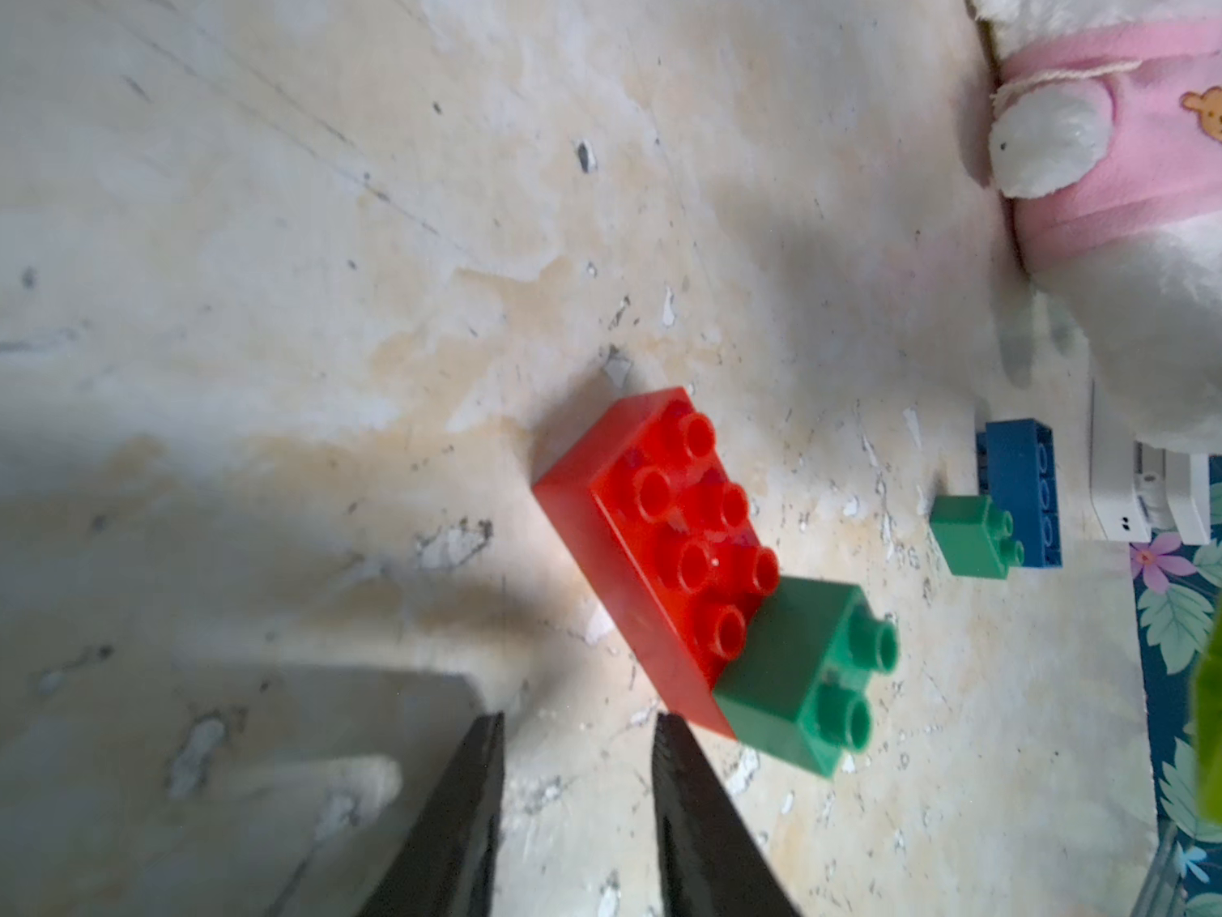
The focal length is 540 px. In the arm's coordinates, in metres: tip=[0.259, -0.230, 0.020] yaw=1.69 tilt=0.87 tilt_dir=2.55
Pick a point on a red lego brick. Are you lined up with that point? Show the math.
Red lego brick: at (664, 526)
Spot straight below the gripper: (550, 723)
Offset right in the image ≈ 0.011 m
Offset up in the image ≈ 0.034 m
Image right, in the arm's axes = (cos(yaw), sin(yaw)) = (cos(1.69), sin(1.69)) = (-0.119, 0.993)
Image up, in the arm's axes = (-sin(yaw), cos(yaw)) = (-0.993, -0.119)
Move = offset right * image right + offset up * image up = 0.011 * (-0.119, 0.993) + 0.034 * (-0.993, -0.119) = (-0.035, 0.007) m
Goal = tip + move = (0.259, -0.230) + (-0.035, 0.007) = (0.224, -0.223) m
Length of the move = sqrt((-0.035)^2 + 0.007^2) = 0.036 m
Lined up (within 0.02 m)? 0.036 >= 0.02, so no
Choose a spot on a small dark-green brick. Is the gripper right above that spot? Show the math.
Small dark-green brick: at (803, 676)
Spot straight below the gripper: (550, 723)
Offset right in the image ≈ 0.028 m
Offset up in the image ≈ 0.011 m
Image right, in the arm's axes = (cos(yaw), sin(yaw)) = (cos(1.69), sin(1.69)) = (-0.119, 0.993)
Image up, in the arm's axes = (-sin(yaw), cos(yaw)) = (-0.993, -0.119)
Move = offset right * image right + offset up * image up = 0.028 * (-0.119, 0.993) + 0.011 * (-0.993, -0.119) = (-0.014, 0.026) m
Goal = tip + move = (0.259, -0.230) + (-0.014, 0.026) = (0.245, -0.204) m
Length of the move = sqrt((-0.014)^2 + 0.026^2) = 0.030 m
Lined up (within 0.02 m)? 0.030 >= 0.02, so no
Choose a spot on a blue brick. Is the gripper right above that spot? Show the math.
Blue brick: at (1020, 491)
Spot straight below the gripper: (550, 723)
Offset right in the image ≈ 0.232 m
Offset up in the image ≈ 0.047 m
Image right, in the arm's axes = (cos(yaw), sin(yaw)) = (cos(1.69), sin(1.69)) = (-0.119, 0.993)
Image up, in the arm's axes = (-sin(yaw), cos(yaw)) = (-0.993, -0.119)
Move = offset right * image right + offset up * image up = 0.232 * (-0.119, 0.993) + 0.047 * (-0.993, -0.119) = (-0.074, 0.225) m
Goal = tip + move = (0.259, -0.230) + (-0.074, 0.225) = (0.185, -0.005) m
Length of the move = sqrt((-0.074)^2 + 0.225^2) = 0.237 m
Lined up (within 0.02 m)? 0.237 >= 0.02, so no
